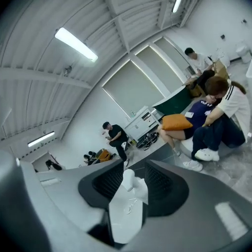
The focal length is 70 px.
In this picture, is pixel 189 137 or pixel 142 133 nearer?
pixel 189 137

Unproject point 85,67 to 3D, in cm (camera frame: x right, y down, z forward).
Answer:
(-120.9, -165.8, 169.0)

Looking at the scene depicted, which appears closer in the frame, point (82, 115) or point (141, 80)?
point (141, 80)

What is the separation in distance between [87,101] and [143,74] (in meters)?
2.47

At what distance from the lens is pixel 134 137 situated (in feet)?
7.97

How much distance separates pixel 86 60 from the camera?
4.924 feet

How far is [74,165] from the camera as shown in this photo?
155.68 inches

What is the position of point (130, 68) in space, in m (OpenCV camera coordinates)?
(0.139, -2.124, 2.345)

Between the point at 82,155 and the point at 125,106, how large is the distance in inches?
137.59

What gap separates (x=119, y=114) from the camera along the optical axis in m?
2.86

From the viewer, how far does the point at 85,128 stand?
127.82 inches

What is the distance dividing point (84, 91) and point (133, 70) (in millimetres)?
2045

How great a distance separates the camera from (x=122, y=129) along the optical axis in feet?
7.62

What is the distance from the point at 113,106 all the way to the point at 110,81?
96.2 centimetres

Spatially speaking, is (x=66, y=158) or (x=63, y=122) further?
(x=66, y=158)

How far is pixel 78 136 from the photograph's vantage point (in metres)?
3.45

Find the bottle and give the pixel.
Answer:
(129, 180)

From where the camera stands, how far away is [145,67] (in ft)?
7.04
